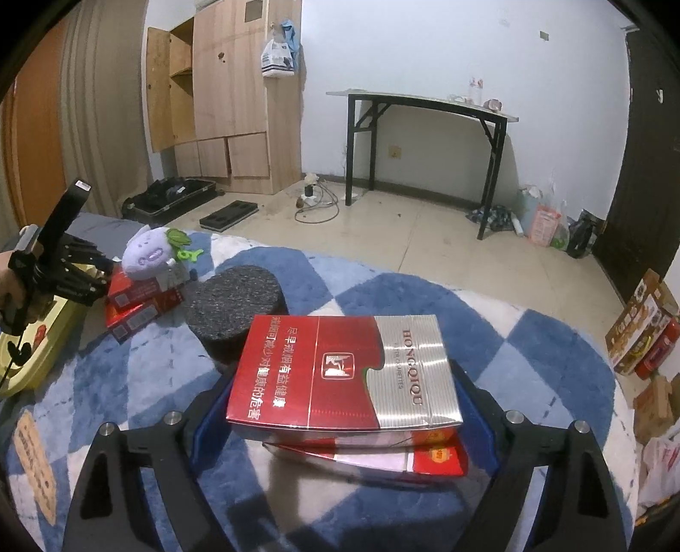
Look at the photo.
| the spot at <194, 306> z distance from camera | 15.3 cm |
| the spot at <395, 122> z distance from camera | 153.3 cm |
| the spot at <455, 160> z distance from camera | 151.1 cm |
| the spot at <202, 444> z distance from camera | 6.0 cm |
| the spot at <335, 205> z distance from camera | 161.6 cm |
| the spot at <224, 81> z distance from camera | 131.0 cm |
